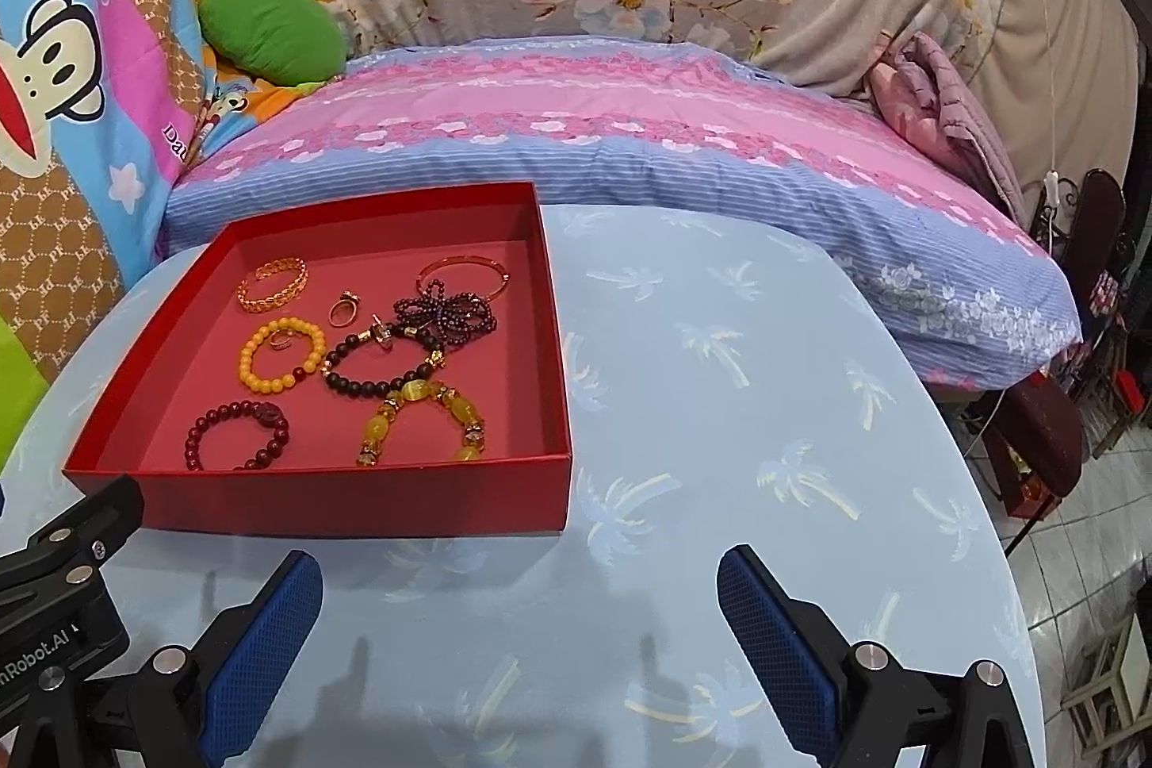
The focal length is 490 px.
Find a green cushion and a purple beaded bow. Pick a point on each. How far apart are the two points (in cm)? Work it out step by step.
Green cushion: at (277, 34), depth ≈ 60.8 cm
Purple beaded bow: at (462, 316), depth ≈ 27.5 cm
Gap in the image plane ≈ 76.5 cm
Depth gap = 60.8 - 27.5 = 33.3 cm
Distance = √(gap in the image plane² + depth gap²) = √(76.5² + 33.3²) = 83.4 cm
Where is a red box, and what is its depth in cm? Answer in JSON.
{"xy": [365, 245], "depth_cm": 34.0}
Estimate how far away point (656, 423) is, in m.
0.23
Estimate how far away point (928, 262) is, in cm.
36.8
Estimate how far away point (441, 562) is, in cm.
18.8
